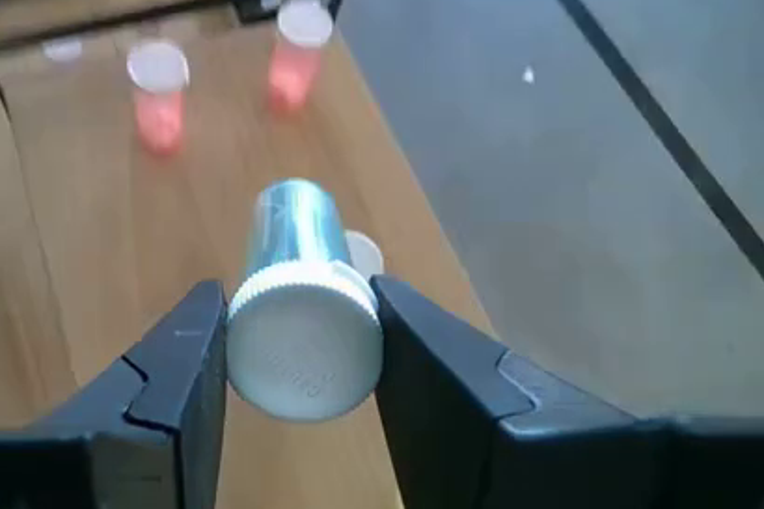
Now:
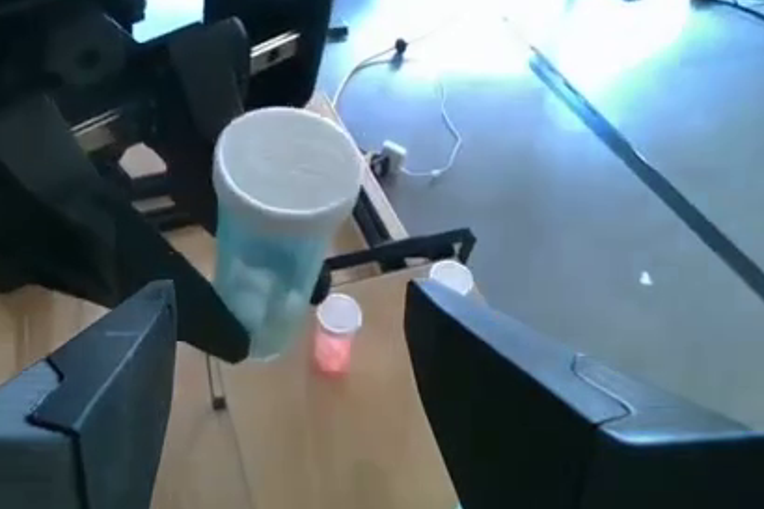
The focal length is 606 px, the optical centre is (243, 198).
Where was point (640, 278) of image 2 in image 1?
[519, 74]
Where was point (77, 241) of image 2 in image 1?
moved
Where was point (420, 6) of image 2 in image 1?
out of view
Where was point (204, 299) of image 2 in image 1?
moved
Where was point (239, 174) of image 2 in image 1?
out of view
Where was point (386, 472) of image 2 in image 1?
[222, 258]
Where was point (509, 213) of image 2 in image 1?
[406, 9]
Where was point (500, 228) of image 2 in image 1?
[396, 24]
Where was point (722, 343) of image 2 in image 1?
[584, 137]
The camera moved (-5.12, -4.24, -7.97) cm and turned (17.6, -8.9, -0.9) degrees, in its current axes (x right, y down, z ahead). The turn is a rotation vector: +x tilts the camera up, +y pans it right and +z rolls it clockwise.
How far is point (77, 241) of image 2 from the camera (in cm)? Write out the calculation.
In image 1: it moved, so can't triangulate
Depth by eye ≈ 14.4 cm
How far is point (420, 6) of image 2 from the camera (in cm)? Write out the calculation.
In image 1: out of view, so can't triangulate
Depth by eye ≈ 260.6 cm
